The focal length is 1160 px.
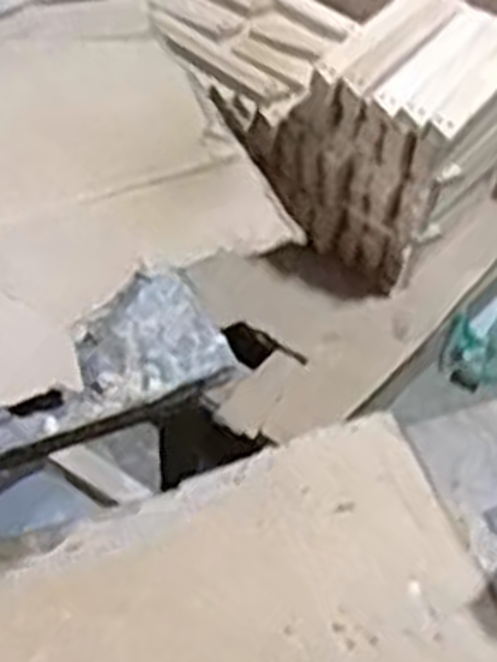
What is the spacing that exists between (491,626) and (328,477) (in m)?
0.179

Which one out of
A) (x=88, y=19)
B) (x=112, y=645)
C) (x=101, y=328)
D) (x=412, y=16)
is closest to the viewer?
(x=112, y=645)

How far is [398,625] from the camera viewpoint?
882 mm

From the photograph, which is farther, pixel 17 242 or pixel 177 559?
pixel 17 242

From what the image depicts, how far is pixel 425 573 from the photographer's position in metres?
0.917

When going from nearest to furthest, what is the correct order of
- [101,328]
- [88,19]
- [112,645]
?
1. [112,645]
2. [101,328]
3. [88,19]

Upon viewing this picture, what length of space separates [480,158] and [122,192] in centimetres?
100.0

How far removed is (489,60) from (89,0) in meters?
0.794

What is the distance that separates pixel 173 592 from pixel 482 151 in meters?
1.205

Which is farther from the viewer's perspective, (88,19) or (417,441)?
(88,19)

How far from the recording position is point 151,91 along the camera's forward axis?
114.8 cm

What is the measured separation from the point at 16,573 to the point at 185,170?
1.340 ft

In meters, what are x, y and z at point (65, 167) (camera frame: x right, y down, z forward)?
(-0.168, -0.149, 1.073)

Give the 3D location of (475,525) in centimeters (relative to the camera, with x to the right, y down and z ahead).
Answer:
(18.8, 16.1, 95.6)

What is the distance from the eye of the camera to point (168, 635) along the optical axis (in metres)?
0.863

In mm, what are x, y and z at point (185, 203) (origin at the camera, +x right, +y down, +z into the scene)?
(-57, -114, 1055)

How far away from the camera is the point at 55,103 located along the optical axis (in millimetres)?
1129

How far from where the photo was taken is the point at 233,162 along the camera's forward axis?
110.5 centimetres

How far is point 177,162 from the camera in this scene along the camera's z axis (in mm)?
1093

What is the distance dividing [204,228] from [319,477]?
9.58 inches

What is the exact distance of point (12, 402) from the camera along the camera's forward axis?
0.894m

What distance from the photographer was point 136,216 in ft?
3.407

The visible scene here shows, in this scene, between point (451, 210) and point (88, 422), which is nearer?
point (88, 422)
